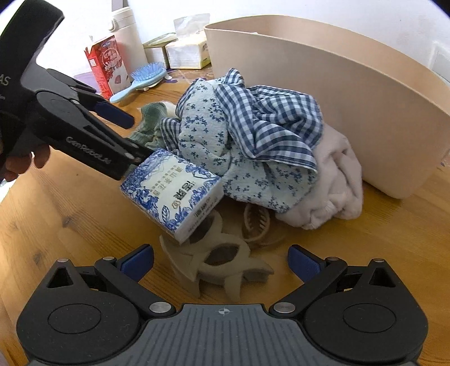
What would you say the width of the blue-and-white tissue pack is? I need it in millimetres. A rough figure will do. Just the number. -> 42
Of the two, the white bottle and the beige bin, which is closest to the camera? -> beige bin
